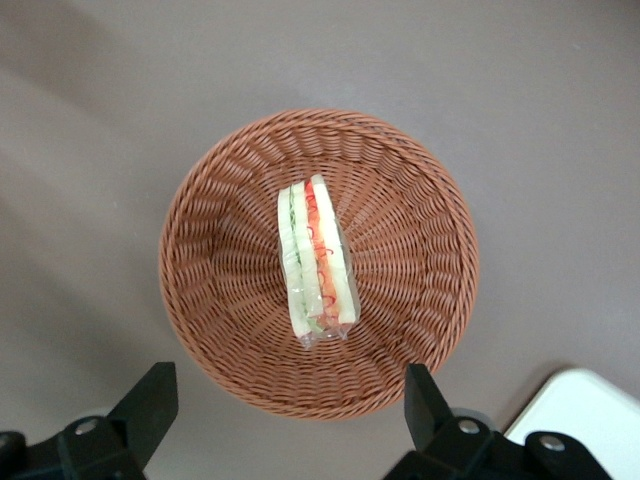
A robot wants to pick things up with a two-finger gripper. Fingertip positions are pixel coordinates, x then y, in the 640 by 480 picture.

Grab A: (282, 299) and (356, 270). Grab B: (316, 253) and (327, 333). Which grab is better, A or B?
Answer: A

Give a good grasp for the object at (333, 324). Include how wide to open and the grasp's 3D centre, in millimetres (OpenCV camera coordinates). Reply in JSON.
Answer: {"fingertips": [[274, 290], [364, 279]], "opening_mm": 73, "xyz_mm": [-3, 32, 312]}

